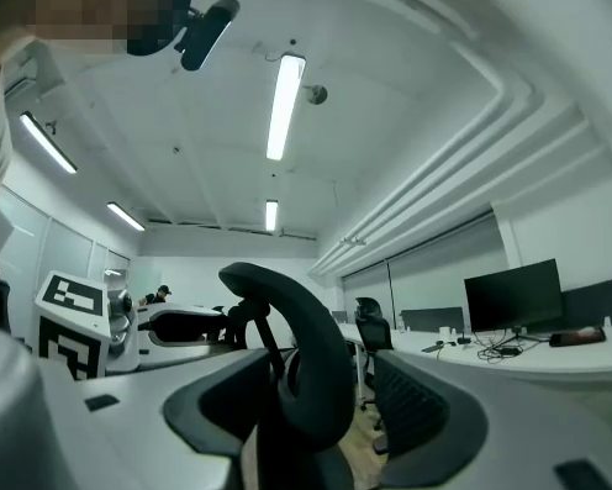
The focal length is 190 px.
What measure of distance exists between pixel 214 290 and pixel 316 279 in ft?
8.71

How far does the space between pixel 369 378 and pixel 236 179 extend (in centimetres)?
353.1

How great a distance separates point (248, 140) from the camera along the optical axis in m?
2.44

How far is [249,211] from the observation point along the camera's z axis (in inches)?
169.24

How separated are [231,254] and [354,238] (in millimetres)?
3431

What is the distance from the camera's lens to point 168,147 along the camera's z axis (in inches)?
95.04

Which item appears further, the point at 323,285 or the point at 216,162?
the point at 323,285

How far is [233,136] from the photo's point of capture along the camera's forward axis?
2.37 m

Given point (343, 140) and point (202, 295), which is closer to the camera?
point (343, 140)

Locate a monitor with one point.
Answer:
(516, 291)

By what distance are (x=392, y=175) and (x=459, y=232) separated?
1097 mm

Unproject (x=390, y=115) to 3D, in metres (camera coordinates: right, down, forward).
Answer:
(0.978, -1.574, 1.898)

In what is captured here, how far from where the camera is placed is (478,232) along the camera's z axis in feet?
4.35

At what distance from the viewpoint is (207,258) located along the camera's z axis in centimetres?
457.3

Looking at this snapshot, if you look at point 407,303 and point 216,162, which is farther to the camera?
point 216,162

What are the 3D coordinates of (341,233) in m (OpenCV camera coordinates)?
(0.717, -0.233, 3.771)

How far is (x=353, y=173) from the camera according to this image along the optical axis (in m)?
2.91

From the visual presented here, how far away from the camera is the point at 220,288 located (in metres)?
4.36
